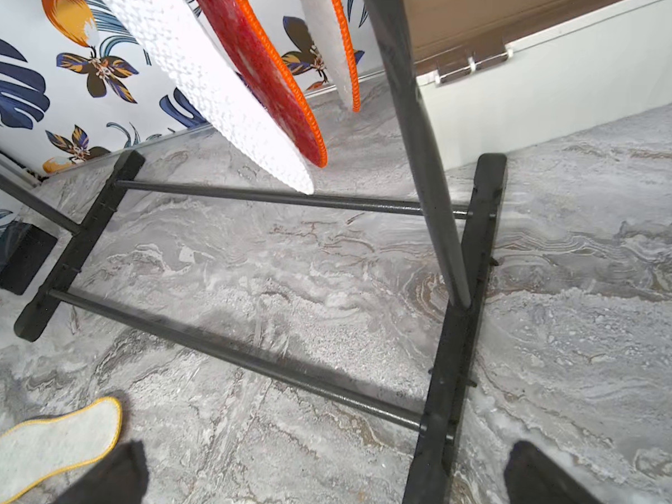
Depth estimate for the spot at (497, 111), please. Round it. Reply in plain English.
By my estimate, the spot at (497, 111) is 34 cm from the camera.
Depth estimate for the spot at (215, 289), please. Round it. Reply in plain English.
By my estimate, the spot at (215, 289) is 45 cm from the camera.
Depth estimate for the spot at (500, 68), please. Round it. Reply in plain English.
By my estimate, the spot at (500, 68) is 30 cm from the camera.
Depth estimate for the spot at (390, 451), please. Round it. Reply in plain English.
By my estimate, the spot at (390, 451) is 30 cm from the camera.
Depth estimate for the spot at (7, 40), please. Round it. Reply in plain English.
By my estimate, the spot at (7, 40) is 56 cm from the camera.
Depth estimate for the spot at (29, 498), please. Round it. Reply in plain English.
By my estimate, the spot at (29, 498) is 40 cm from the camera.
